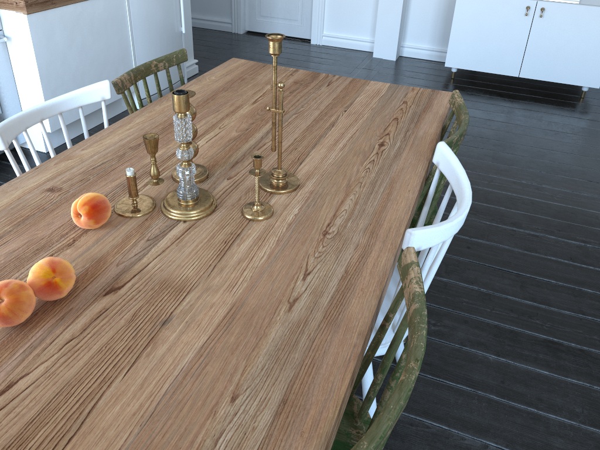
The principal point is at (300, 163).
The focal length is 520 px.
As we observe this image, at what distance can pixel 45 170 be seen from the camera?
143 centimetres

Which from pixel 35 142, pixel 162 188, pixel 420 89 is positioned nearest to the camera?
pixel 162 188

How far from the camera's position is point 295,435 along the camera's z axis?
0.77 m

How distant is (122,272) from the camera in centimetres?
108

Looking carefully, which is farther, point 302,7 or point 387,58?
point 302,7

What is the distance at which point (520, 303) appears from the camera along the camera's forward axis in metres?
2.07

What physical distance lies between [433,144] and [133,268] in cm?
102

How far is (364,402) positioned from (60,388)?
0.58 m

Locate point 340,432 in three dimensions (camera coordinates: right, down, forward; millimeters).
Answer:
(84, 558, 1070)

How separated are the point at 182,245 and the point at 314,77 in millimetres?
1250

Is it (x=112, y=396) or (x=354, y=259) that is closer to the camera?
(x=112, y=396)

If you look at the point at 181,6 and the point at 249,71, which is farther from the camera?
the point at 181,6

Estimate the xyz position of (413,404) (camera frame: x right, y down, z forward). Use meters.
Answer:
(0.36, 0.77, 1.64)

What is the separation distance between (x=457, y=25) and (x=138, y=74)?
10.2 feet

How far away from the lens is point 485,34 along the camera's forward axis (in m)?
4.21

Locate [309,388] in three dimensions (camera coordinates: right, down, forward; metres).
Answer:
(0.02, 0.37, 0.84)

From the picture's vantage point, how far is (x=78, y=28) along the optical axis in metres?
2.98

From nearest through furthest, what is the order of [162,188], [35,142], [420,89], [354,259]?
[354,259] < [162,188] < [420,89] < [35,142]

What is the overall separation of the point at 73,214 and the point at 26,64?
198 centimetres

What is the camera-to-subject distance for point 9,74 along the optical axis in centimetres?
283

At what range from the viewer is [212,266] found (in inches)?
43.5

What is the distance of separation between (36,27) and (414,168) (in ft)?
7.27

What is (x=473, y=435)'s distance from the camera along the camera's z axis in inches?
61.2
